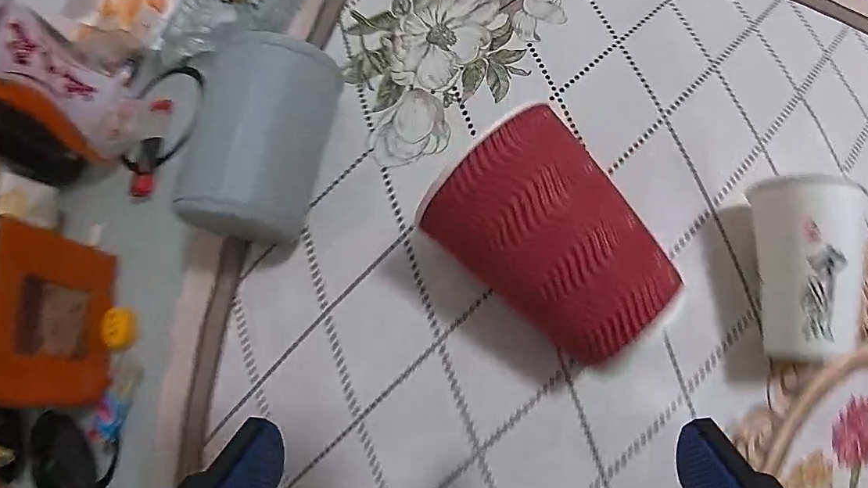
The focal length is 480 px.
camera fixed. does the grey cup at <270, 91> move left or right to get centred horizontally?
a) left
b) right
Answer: b) right
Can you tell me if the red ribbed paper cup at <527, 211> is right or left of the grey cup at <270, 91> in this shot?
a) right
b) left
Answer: a) right
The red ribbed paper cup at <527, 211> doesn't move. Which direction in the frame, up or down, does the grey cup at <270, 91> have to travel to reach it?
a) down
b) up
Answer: a) down
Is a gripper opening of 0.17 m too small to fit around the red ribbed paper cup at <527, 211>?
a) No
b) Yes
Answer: a) No
